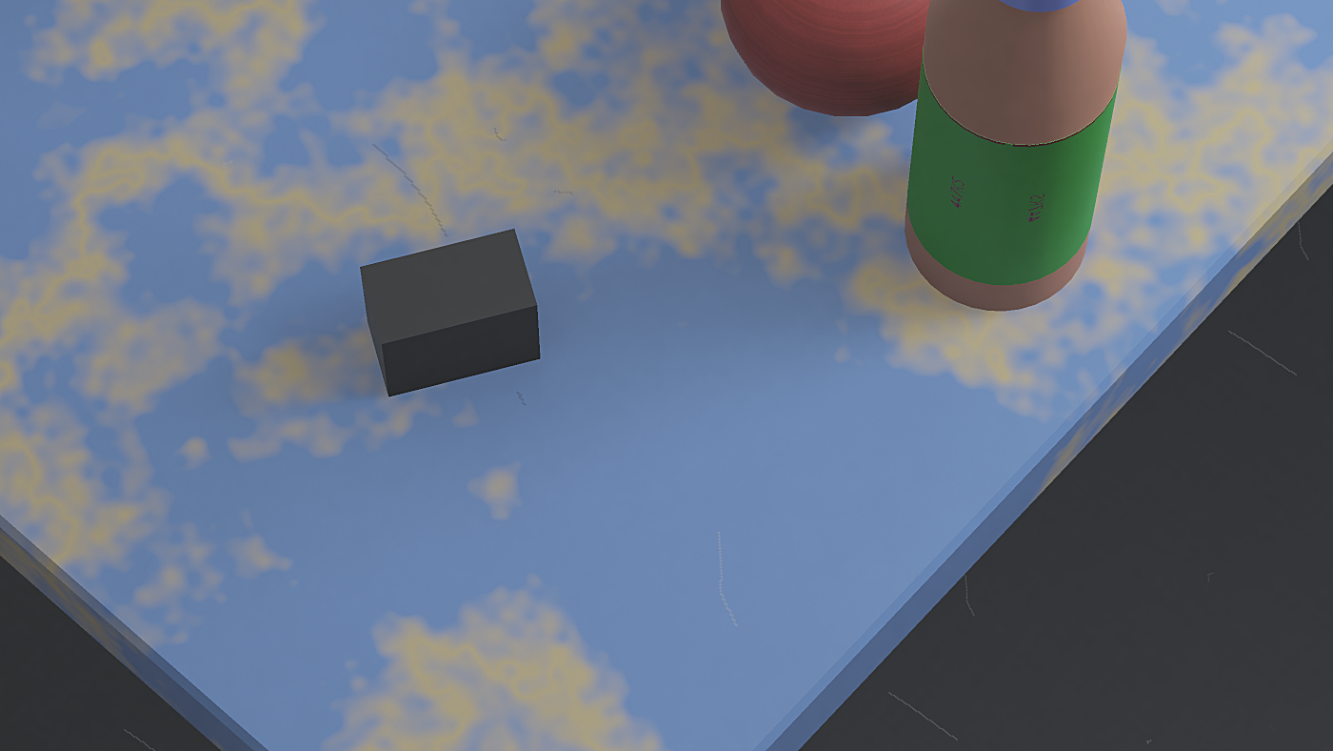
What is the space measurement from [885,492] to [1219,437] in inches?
41.51

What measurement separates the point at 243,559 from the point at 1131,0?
27.7 cm

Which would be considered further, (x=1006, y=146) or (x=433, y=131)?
(x=433, y=131)

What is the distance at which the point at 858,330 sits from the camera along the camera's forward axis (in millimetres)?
1125

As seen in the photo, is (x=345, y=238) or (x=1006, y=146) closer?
(x=1006, y=146)

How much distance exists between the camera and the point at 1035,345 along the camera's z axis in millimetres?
1123

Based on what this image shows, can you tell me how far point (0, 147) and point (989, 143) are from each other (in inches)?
10.51

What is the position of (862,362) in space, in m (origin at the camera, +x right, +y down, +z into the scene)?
(0.049, -0.003, 1.121)

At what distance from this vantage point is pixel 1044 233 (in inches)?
42.96

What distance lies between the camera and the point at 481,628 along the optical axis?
109.0 cm

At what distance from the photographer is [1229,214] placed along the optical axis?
113.9 centimetres

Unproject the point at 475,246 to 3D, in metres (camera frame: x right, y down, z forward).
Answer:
(-0.047, -0.032, 1.100)

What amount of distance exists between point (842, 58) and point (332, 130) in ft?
0.452

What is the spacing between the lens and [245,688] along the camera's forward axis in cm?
108.4

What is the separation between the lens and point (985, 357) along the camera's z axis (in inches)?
44.16

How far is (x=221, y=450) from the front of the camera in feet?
3.644

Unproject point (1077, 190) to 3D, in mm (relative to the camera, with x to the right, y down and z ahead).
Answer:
(100, -45, 1079)

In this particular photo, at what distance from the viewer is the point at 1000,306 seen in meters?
1.125

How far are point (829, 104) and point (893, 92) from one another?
0.016 m

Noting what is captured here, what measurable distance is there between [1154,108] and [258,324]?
0.238m
